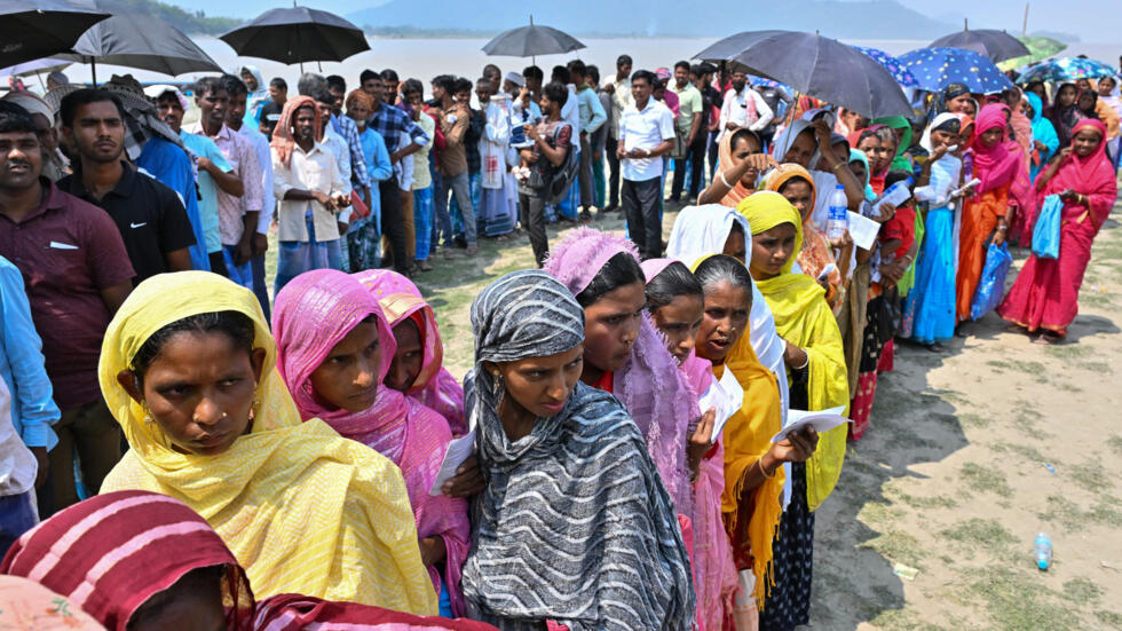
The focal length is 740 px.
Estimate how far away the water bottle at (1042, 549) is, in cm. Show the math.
Edges: (1042, 532), (1042, 571)
Actual size ≈ 19.5 cm
Size in the image = 571 - 532 = 39 px
Distance from the camera = focal length * actual size / size in the image = 740 * 19.5 / 39 = 370.0 cm
